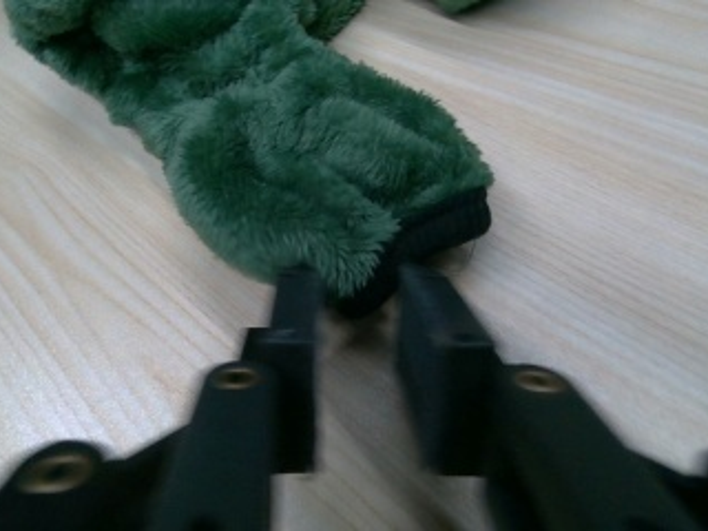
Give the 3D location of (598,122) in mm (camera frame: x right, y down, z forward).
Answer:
(68, -40, 141)

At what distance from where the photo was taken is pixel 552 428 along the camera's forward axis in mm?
61

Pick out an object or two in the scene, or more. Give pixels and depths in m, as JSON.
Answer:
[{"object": "green fleece garment", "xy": [286, 133], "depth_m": 0.105}]

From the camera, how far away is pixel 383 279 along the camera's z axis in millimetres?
98

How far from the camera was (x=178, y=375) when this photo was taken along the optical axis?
0.117 meters

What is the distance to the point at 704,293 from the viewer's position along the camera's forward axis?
11.5 cm

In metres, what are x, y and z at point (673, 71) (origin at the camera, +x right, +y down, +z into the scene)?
(0.091, -0.056, 0.146)

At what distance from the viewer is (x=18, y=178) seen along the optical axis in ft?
0.509

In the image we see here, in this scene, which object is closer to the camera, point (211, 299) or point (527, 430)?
point (527, 430)

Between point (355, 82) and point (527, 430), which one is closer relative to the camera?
point (527, 430)

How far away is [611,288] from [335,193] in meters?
0.069

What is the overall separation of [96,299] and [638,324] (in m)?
0.137

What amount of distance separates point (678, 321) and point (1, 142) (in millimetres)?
216

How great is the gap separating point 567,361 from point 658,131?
7.2cm

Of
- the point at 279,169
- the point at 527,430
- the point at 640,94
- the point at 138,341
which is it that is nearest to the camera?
the point at 527,430

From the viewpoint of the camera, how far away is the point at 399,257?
0.099m

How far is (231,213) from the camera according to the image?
0.318ft

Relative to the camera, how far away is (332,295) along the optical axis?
96 mm
